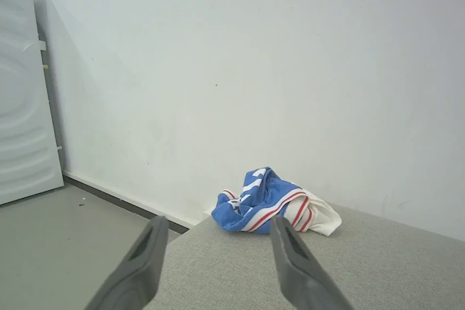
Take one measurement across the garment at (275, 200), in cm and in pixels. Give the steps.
Physical size ≈ 19.0 cm
Opposite edges: (218, 199), (324, 202)
Size in pixels = √((324 − 218)² + (202 − 199)²) = 106 px
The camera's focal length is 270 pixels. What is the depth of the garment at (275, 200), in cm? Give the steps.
Distance from the camera = focal length × physical size ÷ size in pixels = 270 × 19.0 ÷ 106 = 48.4 cm
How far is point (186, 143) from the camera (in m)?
0.95
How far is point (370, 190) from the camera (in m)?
0.67
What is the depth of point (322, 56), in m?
0.63
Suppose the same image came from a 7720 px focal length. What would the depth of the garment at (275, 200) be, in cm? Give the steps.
Distance from the camera = focal length × physical size ÷ size in pixels = 7720 × 19.0 ÷ 106 = 1383.8 cm
